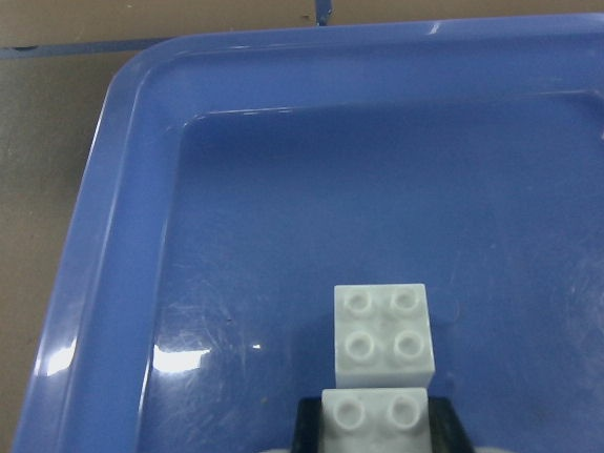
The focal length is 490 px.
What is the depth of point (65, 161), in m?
0.237
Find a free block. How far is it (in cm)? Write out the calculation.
Pixel: (381, 330)
Opposite edges: (334, 336), (431, 335)
Span in the image = √((431 - 334)² + (336 - 335)²) = 97 px
True span ≈ 3.2 cm
Distance = focal length · true span / span in the image = 490 · 3.2 / 97 = 16.2 cm
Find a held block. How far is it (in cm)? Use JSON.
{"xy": [377, 446], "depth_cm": 13.8}
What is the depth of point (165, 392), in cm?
17.4
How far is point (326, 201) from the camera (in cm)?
21.8
